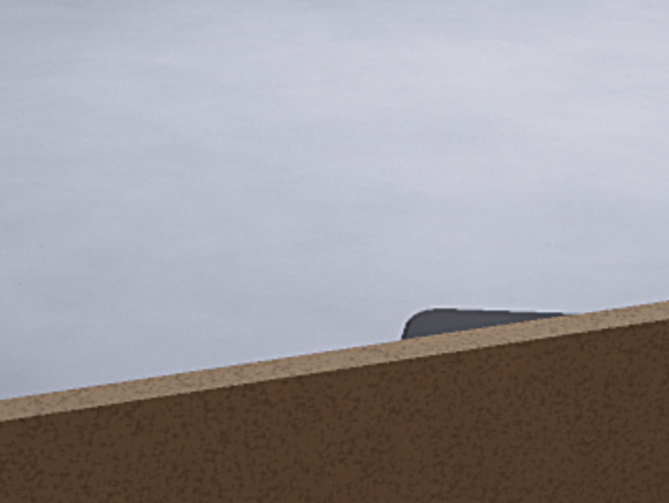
(1) What's farther from the viewpoint: the spot at pixel 292,372 or the spot at pixel 404,27?
Solution: The spot at pixel 404,27, by depth.
(2) distance from camera to the spot at pixel 205,420? Report lengths in millimetres.
Solution: The spot at pixel 205,420 sits about 275 millimetres away.
(3) distance from camera to the spot at pixel 564,357? Report lengths in millimetres.
Solution: 292 millimetres, roughly.
(4) What depth would a depth sensor at the camera report for the spot at pixel 578,394? Report lengths in millimetres.
Solution: About 295 millimetres from the camera.
(5) What depth would a depth sensor at the camera report for the spot at pixel 436,491? Report lengths in millimetres.
Solution: Somewhere near 292 millimetres.
